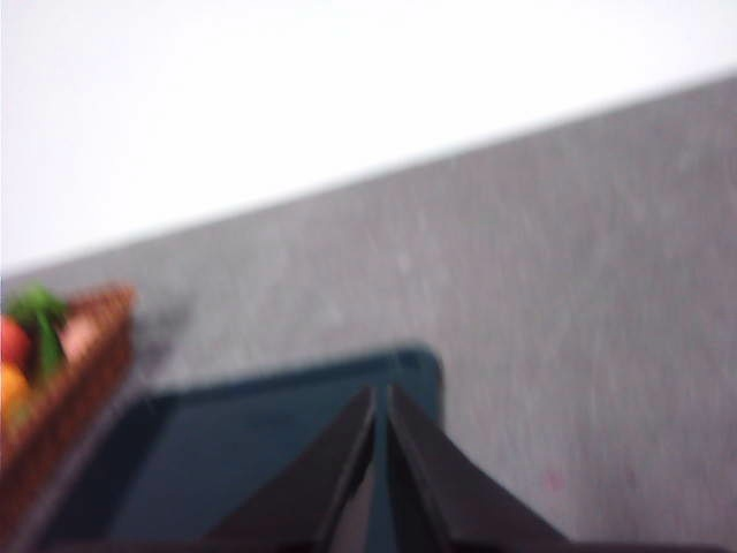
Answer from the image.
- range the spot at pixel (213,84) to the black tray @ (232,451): 21.3 inches
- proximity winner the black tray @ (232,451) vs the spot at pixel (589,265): the black tray @ (232,451)
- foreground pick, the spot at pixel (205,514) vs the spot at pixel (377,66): the spot at pixel (205,514)
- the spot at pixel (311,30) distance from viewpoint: 26.2 inches
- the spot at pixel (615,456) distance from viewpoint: 10.5 inches
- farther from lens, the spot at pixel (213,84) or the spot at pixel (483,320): the spot at pixel (213,84)
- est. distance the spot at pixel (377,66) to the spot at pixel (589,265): 16.3 inches
